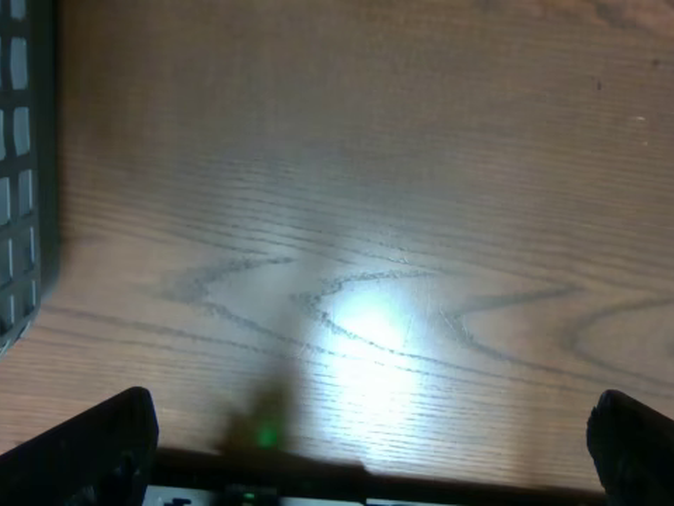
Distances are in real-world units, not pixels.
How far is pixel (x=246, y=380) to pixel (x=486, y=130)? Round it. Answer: about 27 cm
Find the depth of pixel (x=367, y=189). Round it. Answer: about 32 cm
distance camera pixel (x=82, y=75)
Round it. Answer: about 31 cm
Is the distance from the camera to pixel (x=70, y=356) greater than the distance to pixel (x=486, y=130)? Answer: yes
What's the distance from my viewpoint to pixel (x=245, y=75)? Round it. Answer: about 30 cm
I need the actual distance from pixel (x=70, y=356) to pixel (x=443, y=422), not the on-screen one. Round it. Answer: about 31 cm
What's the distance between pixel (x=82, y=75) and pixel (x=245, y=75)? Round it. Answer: about 11 cm
